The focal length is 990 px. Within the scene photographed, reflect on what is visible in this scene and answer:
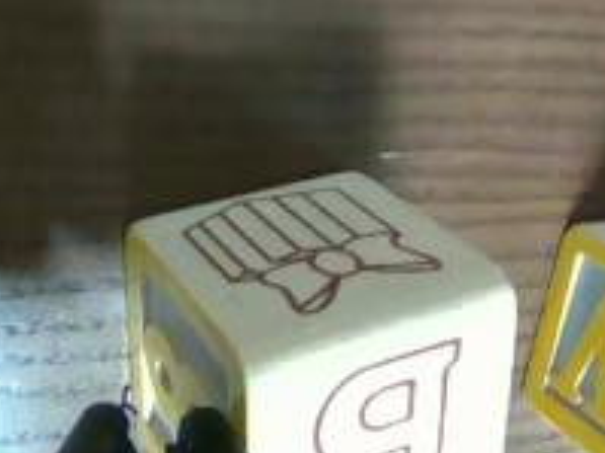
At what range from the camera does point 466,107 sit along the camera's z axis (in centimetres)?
13.1

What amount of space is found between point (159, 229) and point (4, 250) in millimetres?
17

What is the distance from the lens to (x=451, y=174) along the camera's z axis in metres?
0.135

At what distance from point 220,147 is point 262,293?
0.022 meters

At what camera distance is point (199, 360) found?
0.325ft

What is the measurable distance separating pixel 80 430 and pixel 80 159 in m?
0.032

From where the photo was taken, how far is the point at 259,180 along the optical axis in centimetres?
11.9

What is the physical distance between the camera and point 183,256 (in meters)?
0.104

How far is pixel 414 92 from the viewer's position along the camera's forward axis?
126 mm

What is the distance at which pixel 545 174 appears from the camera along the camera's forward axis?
0.473ft

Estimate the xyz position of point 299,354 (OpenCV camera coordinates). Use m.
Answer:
(-0.001, 0.011, 0.092)

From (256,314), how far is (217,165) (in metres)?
0.025

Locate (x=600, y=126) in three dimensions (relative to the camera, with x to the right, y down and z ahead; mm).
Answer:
(41, -14, 146)

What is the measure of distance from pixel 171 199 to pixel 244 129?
0.46 inches

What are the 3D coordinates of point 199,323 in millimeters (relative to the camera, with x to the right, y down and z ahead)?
(-10, 9, 97)

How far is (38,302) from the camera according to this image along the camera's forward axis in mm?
110

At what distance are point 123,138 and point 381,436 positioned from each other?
4.0 centimetres

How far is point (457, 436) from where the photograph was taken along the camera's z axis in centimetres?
10.7
